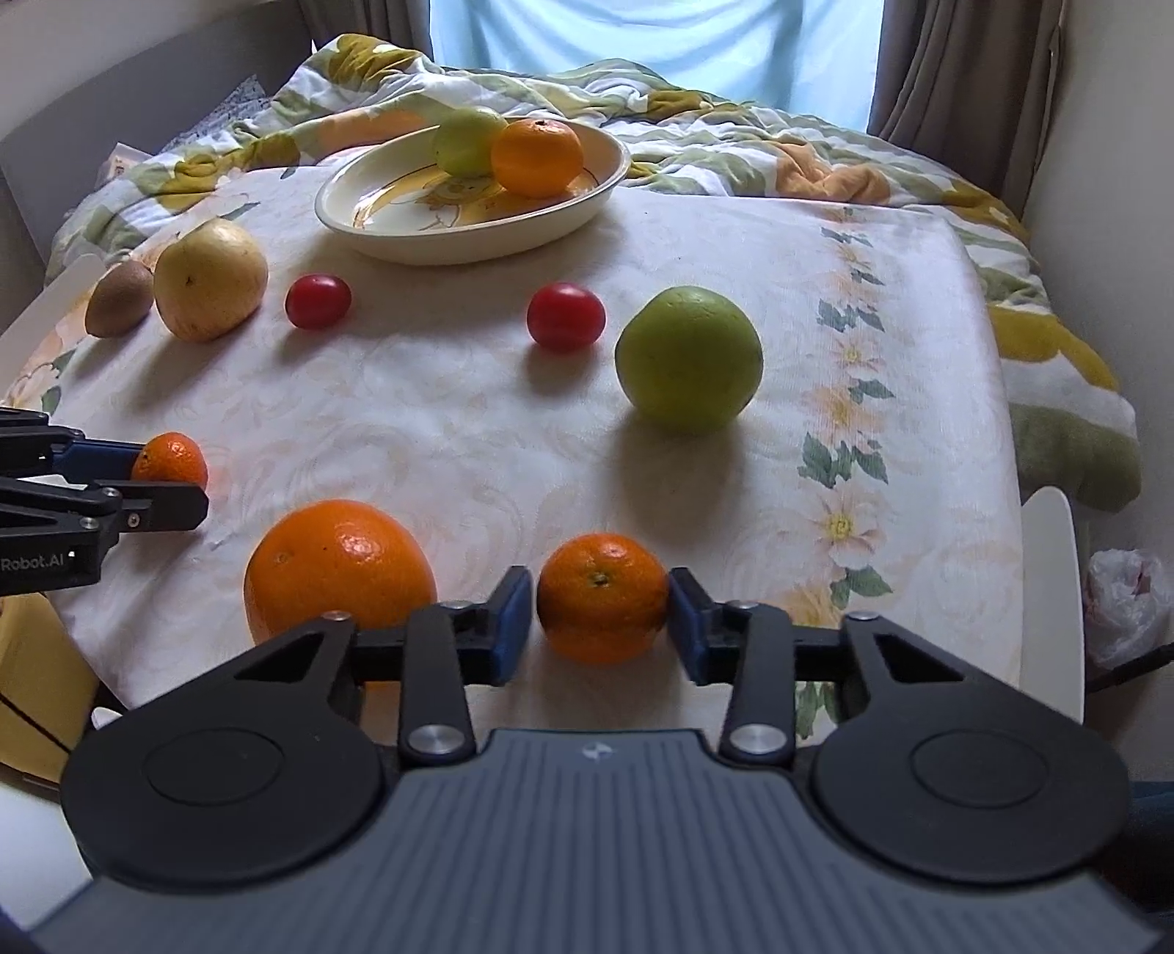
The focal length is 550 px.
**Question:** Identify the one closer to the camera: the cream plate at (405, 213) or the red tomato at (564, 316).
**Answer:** the red tomato

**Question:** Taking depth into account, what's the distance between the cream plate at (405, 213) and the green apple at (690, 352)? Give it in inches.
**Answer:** around 9.2 inches

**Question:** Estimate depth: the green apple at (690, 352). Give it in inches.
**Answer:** around 6.7 inches

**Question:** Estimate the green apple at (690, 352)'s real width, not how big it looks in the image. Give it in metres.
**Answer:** around 0.048 metres

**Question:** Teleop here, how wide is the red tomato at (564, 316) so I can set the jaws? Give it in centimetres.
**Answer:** around 3.2 centimetres

